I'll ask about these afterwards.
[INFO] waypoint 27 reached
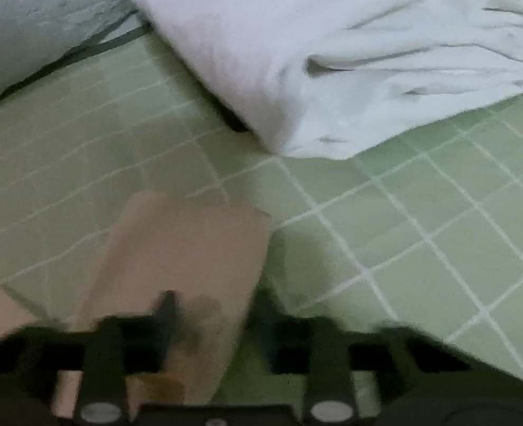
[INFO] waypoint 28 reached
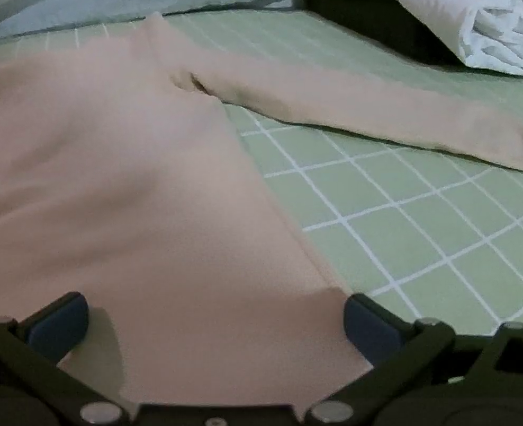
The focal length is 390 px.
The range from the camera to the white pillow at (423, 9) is 37.3 centimeters.
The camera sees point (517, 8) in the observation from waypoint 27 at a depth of 18.5 centimeters.
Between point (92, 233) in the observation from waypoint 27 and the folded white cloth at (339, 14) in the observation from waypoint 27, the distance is 17.4 centimeters.
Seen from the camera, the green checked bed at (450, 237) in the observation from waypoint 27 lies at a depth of 18.0 centimeters.
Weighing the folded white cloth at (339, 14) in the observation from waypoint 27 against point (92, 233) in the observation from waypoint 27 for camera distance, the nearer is the folded white cloth at (339, 14) in the observation from waypoint 27.
